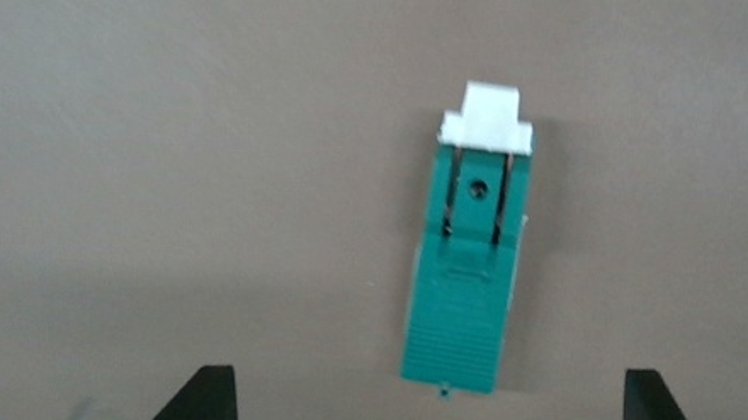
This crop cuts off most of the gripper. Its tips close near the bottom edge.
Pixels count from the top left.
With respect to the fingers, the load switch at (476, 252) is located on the right.
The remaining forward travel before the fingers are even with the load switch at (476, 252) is 13.1 cm.
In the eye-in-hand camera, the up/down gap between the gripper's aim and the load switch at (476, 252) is 0.8 cm up.
